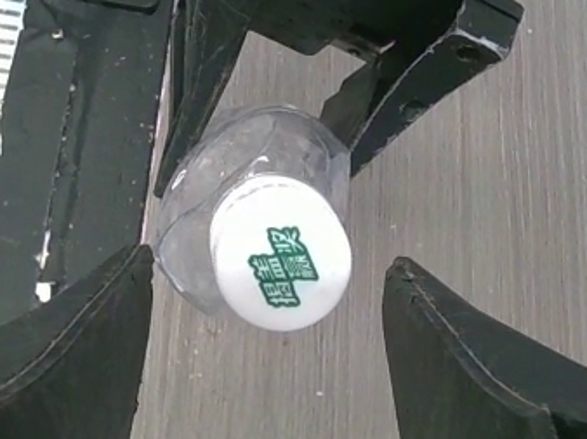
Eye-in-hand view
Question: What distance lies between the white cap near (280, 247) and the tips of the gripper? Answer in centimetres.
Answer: Something like 1.0 centimetres.

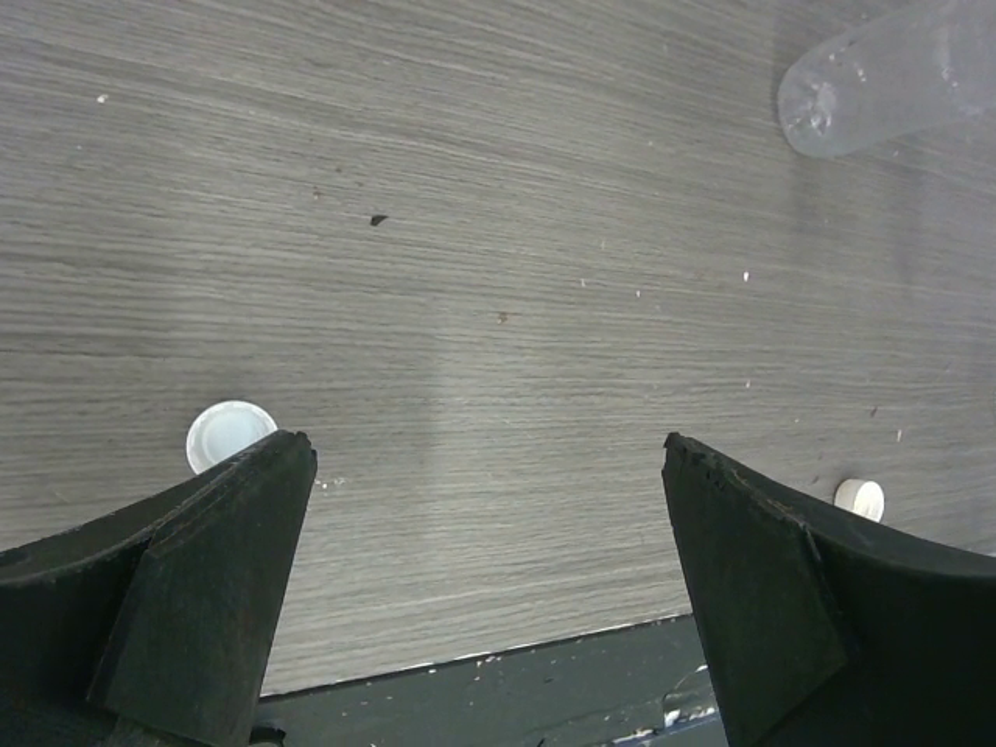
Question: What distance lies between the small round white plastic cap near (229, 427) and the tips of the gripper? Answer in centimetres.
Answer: Something like 11.0 centimetres.

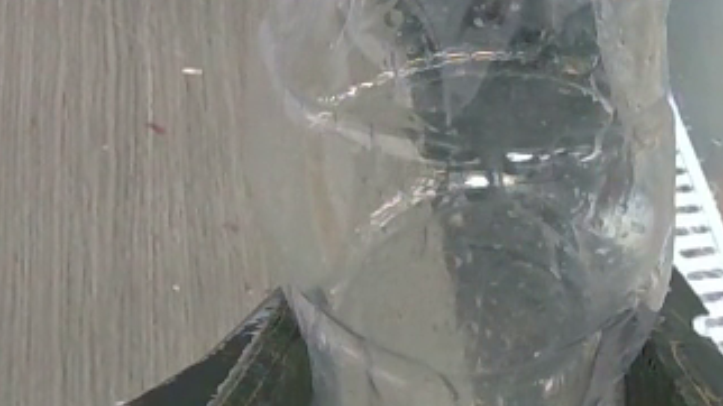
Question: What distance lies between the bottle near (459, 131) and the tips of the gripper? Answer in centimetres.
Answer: Something like 4.7 centimetres.

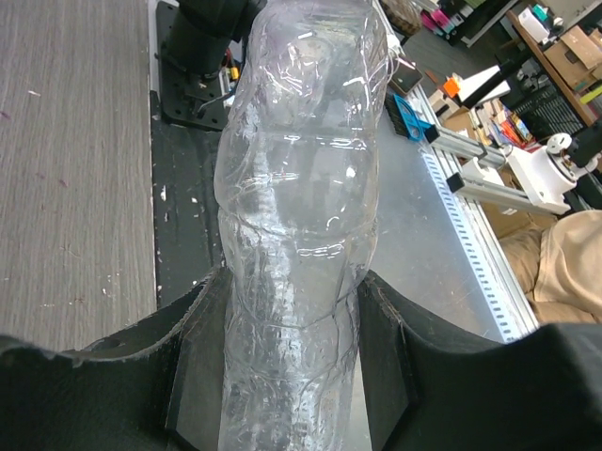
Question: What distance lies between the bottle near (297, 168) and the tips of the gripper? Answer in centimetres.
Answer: Something like 5.4 centimetres.

